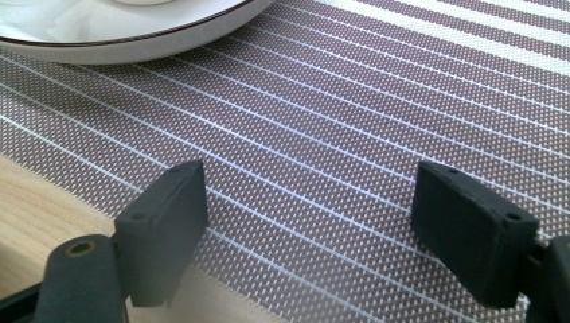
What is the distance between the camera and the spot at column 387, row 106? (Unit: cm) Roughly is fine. Approximately 13cm.
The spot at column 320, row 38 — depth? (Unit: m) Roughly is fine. Approximately 0.15m.
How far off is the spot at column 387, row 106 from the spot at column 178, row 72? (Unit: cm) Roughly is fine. Approximately 10cm.
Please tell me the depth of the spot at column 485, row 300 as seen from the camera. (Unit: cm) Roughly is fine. Approximately 6cm.
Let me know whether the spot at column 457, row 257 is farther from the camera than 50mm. Yes.
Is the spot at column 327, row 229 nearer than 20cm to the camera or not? Yes.
